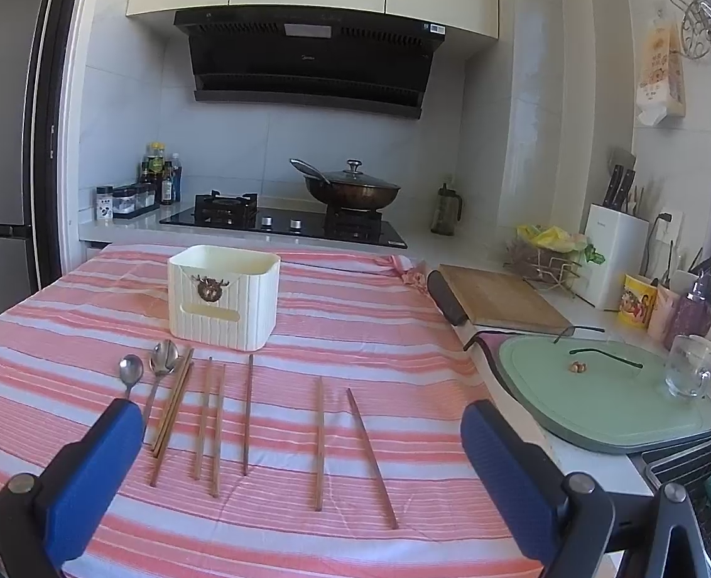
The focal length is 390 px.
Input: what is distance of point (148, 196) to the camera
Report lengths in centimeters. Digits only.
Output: 122.2
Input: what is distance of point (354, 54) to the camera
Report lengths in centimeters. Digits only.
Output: 118.4
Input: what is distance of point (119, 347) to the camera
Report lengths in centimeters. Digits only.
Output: 49.8
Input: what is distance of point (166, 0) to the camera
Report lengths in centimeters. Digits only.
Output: 89.8
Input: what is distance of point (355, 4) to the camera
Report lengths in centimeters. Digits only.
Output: 96.2
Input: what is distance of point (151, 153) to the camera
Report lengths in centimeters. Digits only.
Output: 131.2
